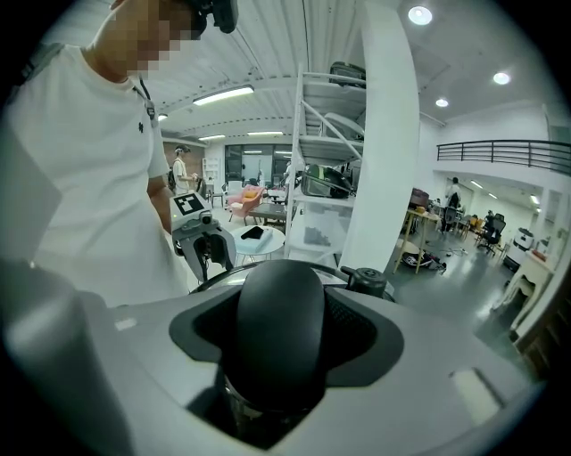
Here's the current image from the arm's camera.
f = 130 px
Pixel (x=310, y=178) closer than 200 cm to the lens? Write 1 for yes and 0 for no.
1
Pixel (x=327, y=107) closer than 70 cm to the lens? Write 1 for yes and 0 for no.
0
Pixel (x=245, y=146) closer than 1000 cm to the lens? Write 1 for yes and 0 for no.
1
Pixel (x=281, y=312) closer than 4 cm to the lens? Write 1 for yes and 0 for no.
0
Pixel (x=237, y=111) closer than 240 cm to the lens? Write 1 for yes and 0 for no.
0
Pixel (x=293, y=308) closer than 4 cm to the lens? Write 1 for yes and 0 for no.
0
